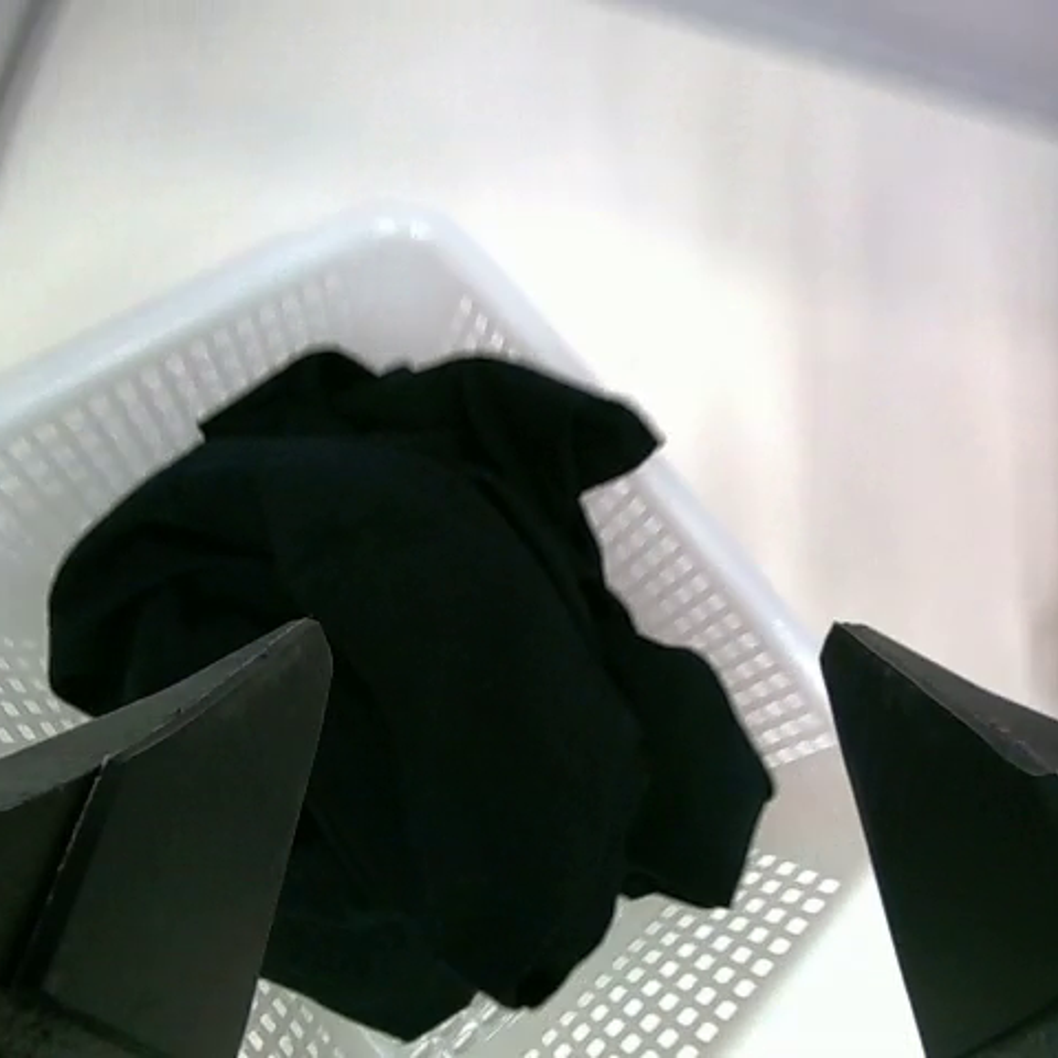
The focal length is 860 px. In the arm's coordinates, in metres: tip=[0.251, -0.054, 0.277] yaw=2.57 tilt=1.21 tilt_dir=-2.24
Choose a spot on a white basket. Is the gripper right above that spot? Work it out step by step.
White basket: at (413, 221)
Going straight down, the gripper lands at: (474, 728)
Error right in the picture: about -0.033 m
Error up in the picture: about 0.219 m
Picture right, in the arm's axes = (cos(yaw), sin(yaw)) = (cos(2.57), sin(2.57)) = (-0.841, 0.541)
Picture up, in the arm's axes = (-sin(yaw), cos(yaw)) = (-0.541, -0.841)
Move = error right * picture right + error up * picture up = -0.033 * (-0.841, 0.541) + 0.219 * (-0.541, -0.841) = (-0.091, -0.202) m
New position = tip + move = (0.251, -0.054) + (-0.091, -0.202) = (0.160, -0.256) m
Distance to move = sqrt((-0.091)^2 + (-0.202)^2) = 0.222 m
Lined up (within 0.02 m)? 0.222 >= 0.02, so no
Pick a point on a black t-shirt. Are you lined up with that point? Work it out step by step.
Black t-shirt: at (413, 664)
Going straight down, the gripper lands at: (474, 728)
Error right in the picture: about -0.020 m
Error up in the picture: about 0.019 m
Picture right, in the arm's axes = (cos(yaw), sin(yaw)) = (cos(2.57), sin(2.57)) = (-0.841, 0.541)
Picture up, in the arm's axes = (-sin(yaw), cos(yaw)) = (-0.541, -0.841)
Move = error right * picture right + error up * picture up = -0.020 * (-0.841, 0.541) + 0.019 * (-0.541, -0.841) = (0.007, -0.027) m
New position = tip + move = (0.251, -0.054) + (0.007, -0.027) = (0.258, -0.081) m
Distance to move = sqrt(0.007^2 + (-0.027)^2) = 0.028 m
Lined up (within 0.02 m)? 0.028 >= 0.02, so no
